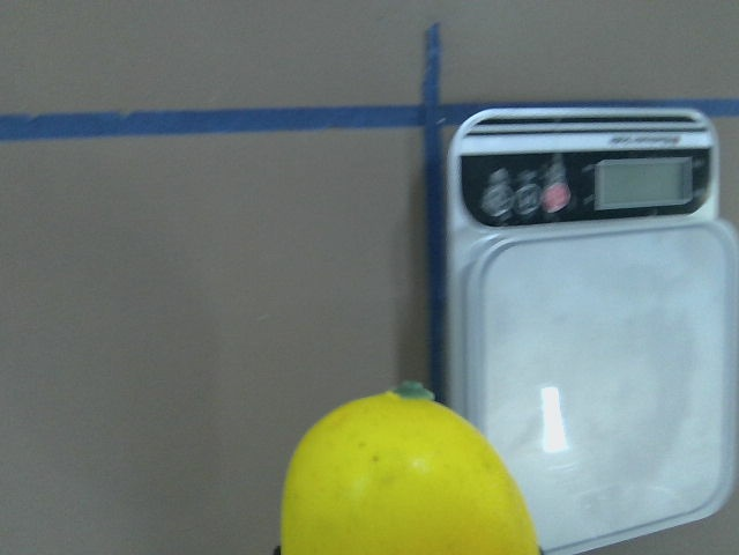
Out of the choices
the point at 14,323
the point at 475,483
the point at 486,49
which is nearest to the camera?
the point at 475,483

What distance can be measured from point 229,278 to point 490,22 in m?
0.173

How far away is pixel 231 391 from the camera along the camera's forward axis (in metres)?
0.249

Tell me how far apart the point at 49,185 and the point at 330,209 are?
11.9 centimetres

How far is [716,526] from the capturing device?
0.317 metres

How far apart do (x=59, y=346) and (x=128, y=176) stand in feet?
0.259

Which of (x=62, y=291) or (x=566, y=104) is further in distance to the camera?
(x=566, y=104)

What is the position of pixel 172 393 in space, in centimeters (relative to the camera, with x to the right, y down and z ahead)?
(-8.8, 5.1, 24.1)

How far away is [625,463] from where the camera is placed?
0.279 m

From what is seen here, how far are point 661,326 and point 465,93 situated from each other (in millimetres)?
156

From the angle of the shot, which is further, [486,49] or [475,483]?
[486,49]

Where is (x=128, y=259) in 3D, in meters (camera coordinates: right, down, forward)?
(-0.103, -0.009, 0.230)

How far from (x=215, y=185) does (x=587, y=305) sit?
0.609 ft

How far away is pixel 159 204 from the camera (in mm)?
231

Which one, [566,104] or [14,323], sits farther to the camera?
[566,104]

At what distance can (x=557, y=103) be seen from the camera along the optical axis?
26.8 cm

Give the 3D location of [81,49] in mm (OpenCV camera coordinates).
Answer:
(-118, -95, 219)

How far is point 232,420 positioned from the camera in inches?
9.89

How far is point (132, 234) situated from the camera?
229 millimetres

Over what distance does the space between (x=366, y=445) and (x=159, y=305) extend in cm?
14.4

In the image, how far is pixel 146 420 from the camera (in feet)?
0.789

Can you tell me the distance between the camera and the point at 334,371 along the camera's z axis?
0.262 metres

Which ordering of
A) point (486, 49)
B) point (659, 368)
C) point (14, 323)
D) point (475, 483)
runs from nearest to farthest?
point (475, 483) → point (14, 323) → point (486, 49) → point (659, 368)
